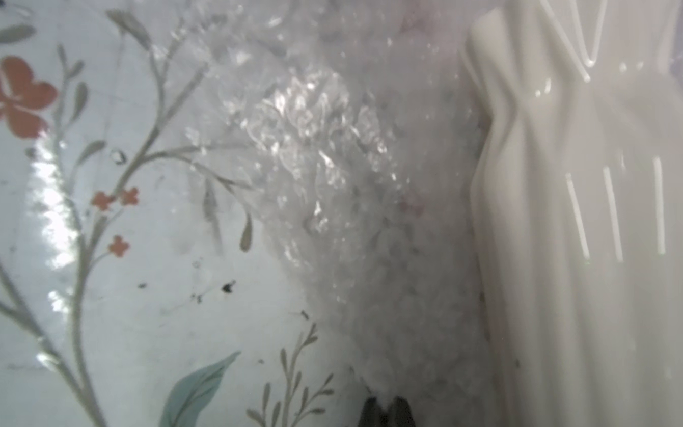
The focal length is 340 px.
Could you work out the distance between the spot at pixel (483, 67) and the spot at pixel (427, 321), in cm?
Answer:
7.2
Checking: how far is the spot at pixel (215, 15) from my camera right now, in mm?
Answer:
96
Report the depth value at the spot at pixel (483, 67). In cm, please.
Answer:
8.4
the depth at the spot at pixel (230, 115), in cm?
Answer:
9.6
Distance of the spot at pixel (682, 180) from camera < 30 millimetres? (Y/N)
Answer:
N
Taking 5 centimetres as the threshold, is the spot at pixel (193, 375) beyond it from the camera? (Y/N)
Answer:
Y
